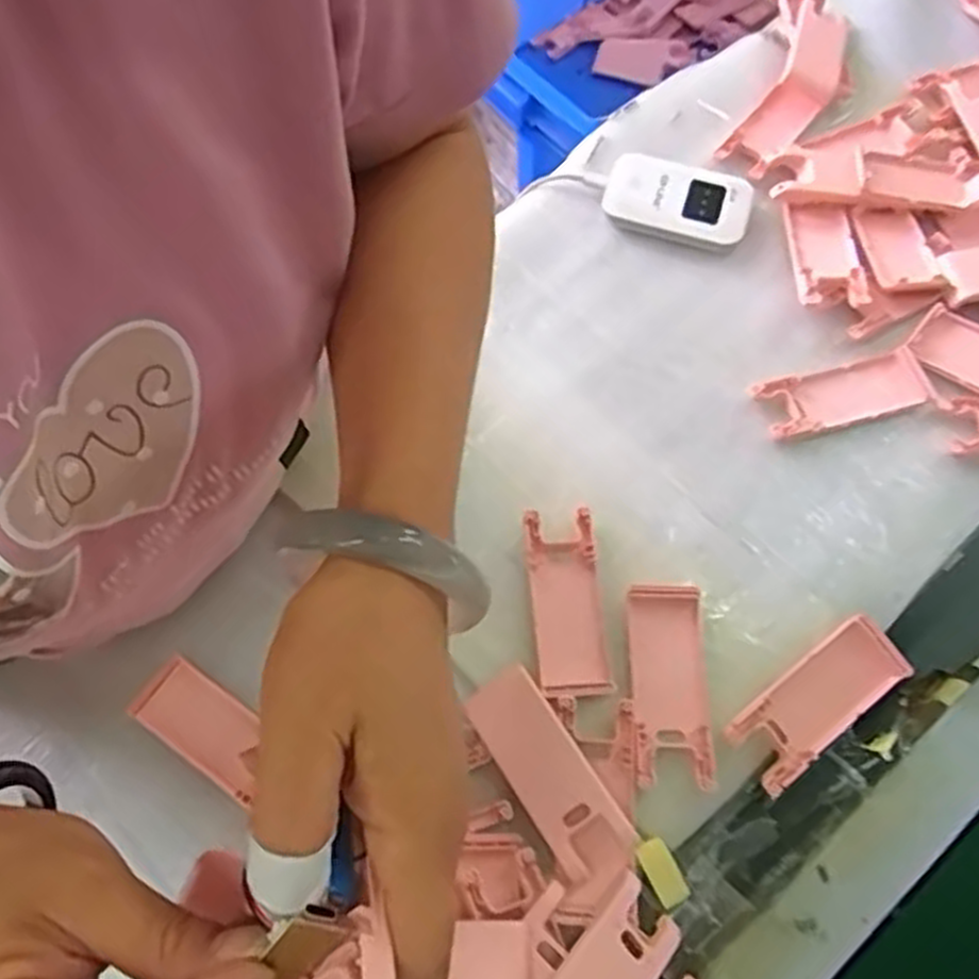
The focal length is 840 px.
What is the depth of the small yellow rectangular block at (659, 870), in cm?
41.3
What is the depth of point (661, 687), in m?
0.435
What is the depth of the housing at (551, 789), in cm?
41.9
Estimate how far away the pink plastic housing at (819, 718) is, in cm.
43.6
